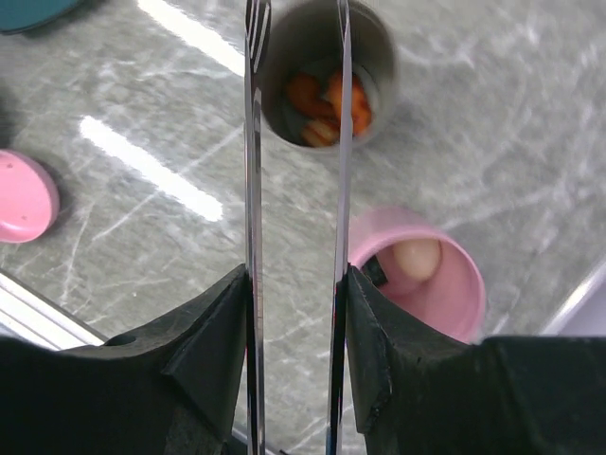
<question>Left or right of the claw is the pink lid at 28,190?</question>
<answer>Left, I think.</answer>
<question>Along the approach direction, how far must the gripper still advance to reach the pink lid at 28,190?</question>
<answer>Looks like 23.3 cm.</answer>
